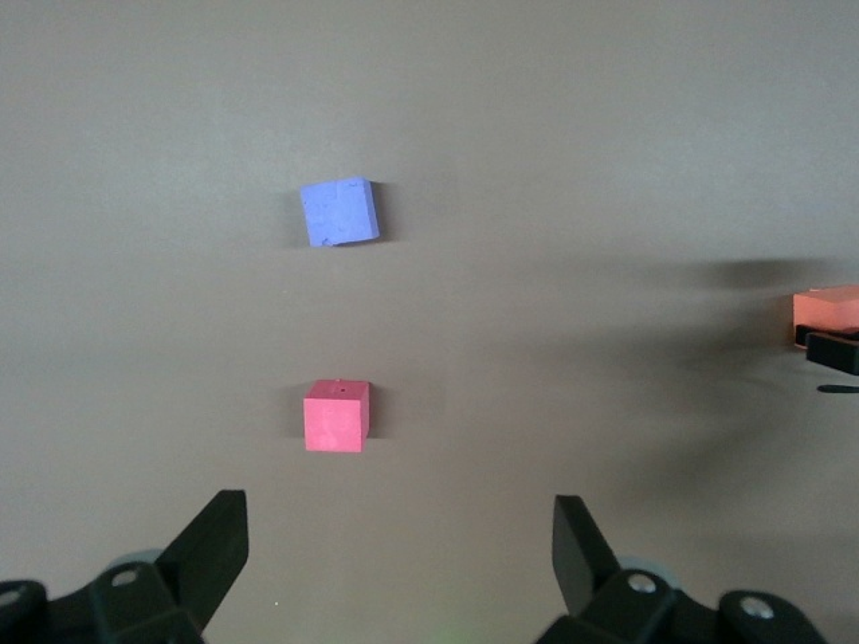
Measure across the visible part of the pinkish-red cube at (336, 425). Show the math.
Real size ≈ 8.0 cm
Endpoints: (335, 451), (340, 378)
Apparent size = √((340 - 335)² + (451 - 378)²) = 73 px
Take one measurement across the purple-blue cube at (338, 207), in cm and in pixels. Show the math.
Real size ≈ 6.1 cm
Endpoints: (334, 180), (345, 245)
Apparent size = √((345 - 334)² + (245 - 180)²) = 66 px
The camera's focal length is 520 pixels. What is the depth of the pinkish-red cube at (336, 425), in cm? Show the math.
Distance = focal length · real size / apparent size = 520 · 8.0 / 73 = 57.0 cm
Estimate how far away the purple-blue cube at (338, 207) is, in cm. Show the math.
Distance = focal length · real size / apparent size = 520 · 6.1 / 66 = 48.1 cm
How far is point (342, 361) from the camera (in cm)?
58.9
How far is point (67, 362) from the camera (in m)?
0.595
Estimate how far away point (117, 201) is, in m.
0.555
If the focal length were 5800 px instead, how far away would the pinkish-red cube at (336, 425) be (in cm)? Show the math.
Distance = focal length · real size / apparent size = 5800 · 8.0 / 73 = 635.6 cm
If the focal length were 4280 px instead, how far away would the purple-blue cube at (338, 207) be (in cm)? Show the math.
Distance = focal length · real size / apparent size = 4280 · 6.1 / 66 = 395.6 cm
